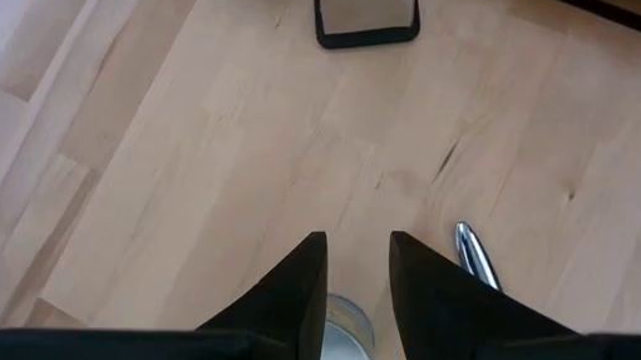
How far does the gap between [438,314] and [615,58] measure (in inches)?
12.52

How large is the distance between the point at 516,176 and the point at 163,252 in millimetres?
263

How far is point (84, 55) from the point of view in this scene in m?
0.330

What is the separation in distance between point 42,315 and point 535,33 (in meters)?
0.427

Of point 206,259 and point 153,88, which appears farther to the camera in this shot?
point 153,88

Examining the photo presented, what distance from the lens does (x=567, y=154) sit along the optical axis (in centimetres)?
28.8

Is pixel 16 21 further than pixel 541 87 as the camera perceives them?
Yes

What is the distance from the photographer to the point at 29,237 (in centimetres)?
31.1

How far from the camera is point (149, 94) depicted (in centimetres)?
32.1

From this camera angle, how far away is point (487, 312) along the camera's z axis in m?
0.064

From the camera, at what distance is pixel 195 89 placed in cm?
31.9

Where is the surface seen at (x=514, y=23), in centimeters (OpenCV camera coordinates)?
(14.7, -11.9, 30.5)

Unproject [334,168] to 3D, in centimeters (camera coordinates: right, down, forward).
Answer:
(1.0, -0.8, 30.0)

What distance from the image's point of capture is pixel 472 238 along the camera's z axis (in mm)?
281

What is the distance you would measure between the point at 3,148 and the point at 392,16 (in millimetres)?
324

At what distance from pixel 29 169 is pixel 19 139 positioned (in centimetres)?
2.7

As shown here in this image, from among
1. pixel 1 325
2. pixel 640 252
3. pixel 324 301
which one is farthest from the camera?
pixel 1 325

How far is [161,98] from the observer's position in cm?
32.0

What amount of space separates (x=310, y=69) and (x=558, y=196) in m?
0.202

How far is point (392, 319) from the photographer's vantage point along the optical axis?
282 millimetres

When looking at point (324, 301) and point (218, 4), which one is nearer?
point (324, 301)

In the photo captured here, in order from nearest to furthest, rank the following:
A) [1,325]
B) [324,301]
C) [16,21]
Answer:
[324,301] < [1,325] < [16,21]

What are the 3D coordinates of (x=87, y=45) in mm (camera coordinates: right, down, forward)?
(-194, -111, 331)
